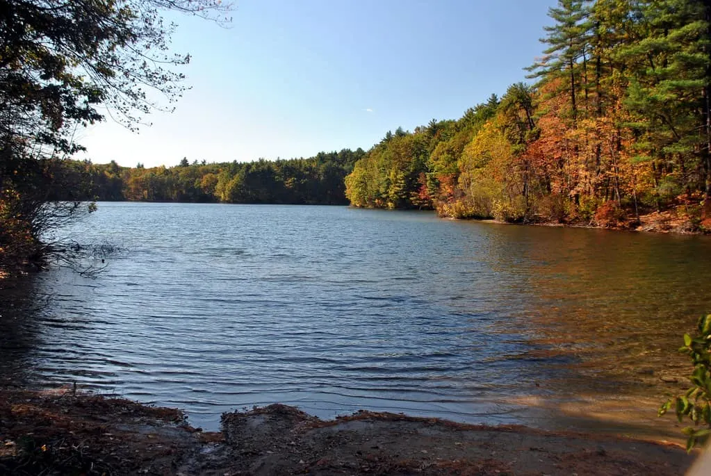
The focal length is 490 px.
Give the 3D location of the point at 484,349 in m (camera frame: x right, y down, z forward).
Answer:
(2.62, 2.25, 9.87)

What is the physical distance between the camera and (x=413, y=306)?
14.0 m

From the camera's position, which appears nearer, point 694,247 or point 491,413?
point 491,413

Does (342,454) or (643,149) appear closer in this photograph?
(342,454)

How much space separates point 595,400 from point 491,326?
14.9 feet

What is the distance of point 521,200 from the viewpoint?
5128 cm

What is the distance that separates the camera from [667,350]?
377 inches

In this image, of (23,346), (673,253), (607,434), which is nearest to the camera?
(607,434)

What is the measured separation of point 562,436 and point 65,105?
877cm

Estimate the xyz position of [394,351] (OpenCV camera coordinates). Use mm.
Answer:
(772, 2248, 9656)

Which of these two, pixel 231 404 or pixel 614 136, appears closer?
pixel 231 404

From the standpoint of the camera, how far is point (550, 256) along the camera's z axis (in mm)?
25344

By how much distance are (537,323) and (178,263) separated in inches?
640

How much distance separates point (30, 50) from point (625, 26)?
1766 inches

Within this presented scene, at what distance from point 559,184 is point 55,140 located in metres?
46.9

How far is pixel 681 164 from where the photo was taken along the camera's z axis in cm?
3616

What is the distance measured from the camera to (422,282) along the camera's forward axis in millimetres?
18047

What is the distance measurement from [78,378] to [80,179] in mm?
8388

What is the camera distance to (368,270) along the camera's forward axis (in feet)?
68.6

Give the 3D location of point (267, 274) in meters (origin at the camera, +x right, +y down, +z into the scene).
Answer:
(-3.54, 1.46, 19.69)

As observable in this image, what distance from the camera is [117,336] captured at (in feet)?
34.1

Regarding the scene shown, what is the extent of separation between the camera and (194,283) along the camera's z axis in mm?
17234

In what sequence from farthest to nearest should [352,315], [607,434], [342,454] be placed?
[352,315] → [607,434] → [342,454]
